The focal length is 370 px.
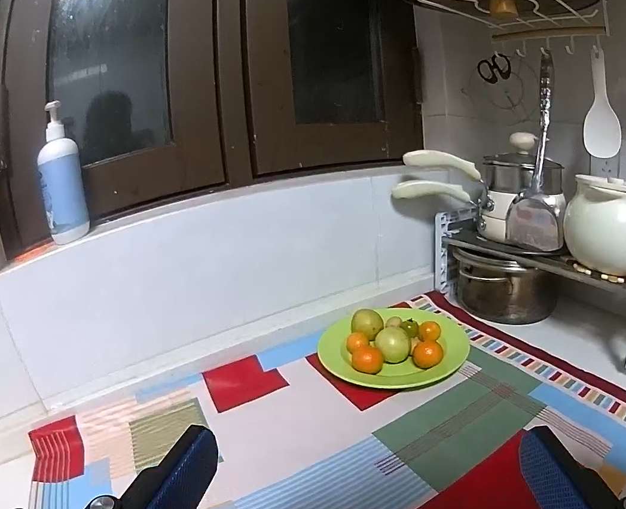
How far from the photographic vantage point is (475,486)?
26.5 centimetres

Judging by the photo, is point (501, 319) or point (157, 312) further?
point (501, 319)

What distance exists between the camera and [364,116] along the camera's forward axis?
0.648 meters

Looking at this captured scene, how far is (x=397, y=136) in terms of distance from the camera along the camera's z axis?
685 millimetres

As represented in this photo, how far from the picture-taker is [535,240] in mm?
485

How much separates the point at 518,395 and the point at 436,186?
0.351 meters

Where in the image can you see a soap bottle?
(64, 186)

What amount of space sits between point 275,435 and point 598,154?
618 mm

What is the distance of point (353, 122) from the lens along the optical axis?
63.4 cm

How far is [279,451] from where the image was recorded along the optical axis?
35.7 cm

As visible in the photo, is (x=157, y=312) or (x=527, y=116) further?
(x=527, y=116)

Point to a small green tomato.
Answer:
(409,328)

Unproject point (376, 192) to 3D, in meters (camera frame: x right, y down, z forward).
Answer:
(0.104, -0.106, 0.607)

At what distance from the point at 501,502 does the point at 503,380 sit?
7.74 inches

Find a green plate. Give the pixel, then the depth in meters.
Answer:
(449, 357), 0.462 meters

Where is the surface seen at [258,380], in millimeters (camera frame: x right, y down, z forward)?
(-80, 174, 493)

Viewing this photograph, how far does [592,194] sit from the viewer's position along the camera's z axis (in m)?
0.382

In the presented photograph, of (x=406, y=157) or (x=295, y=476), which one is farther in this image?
(x=406, y=157)

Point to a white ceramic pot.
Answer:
[611,229]

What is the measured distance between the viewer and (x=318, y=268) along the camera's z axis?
583 mm

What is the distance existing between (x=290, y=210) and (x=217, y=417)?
0.305m
